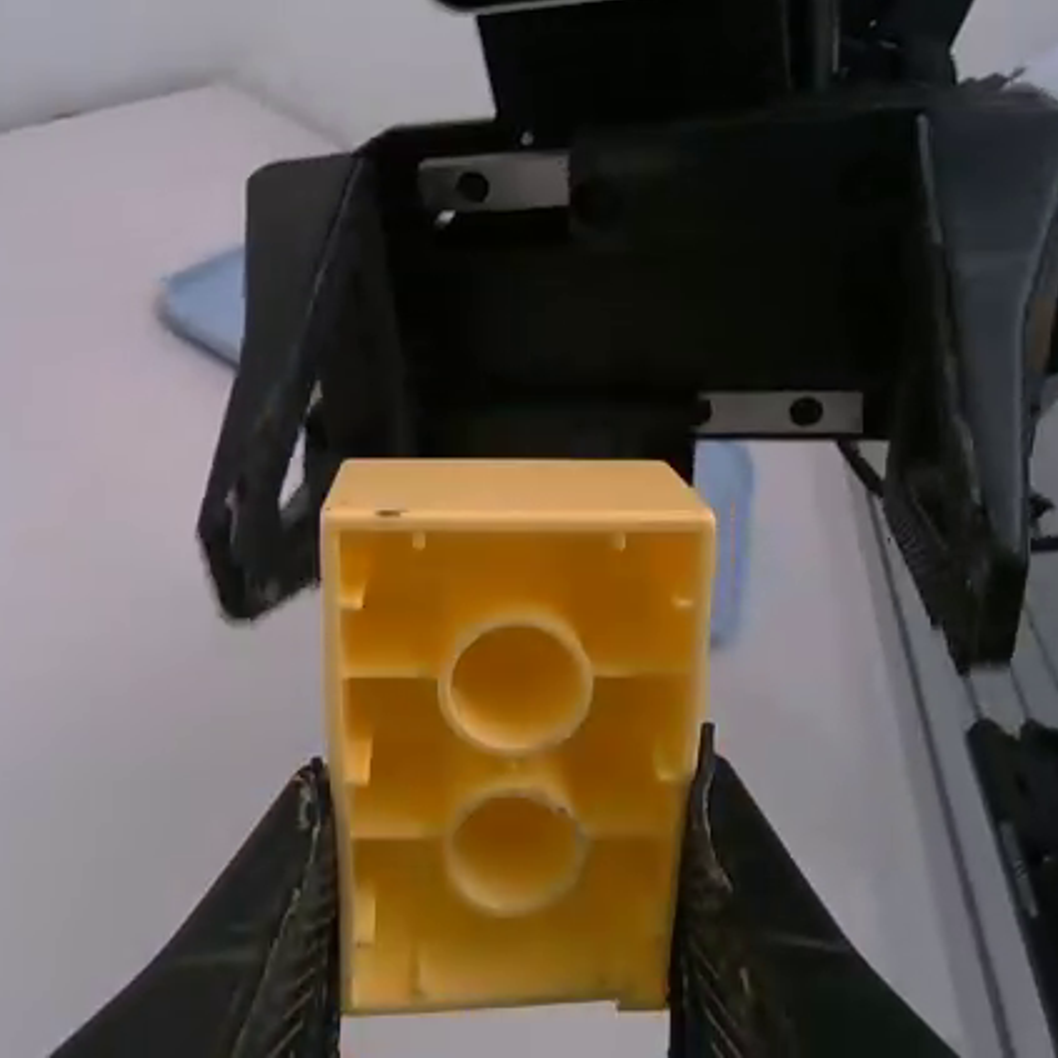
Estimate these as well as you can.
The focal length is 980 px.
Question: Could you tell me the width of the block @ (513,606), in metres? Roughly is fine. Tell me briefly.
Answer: The block @ (513,606) is roughly 0.03 m across.

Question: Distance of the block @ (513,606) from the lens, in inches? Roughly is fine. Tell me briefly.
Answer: The z-distance from the camera to the block @ (513,606) is 3 in.

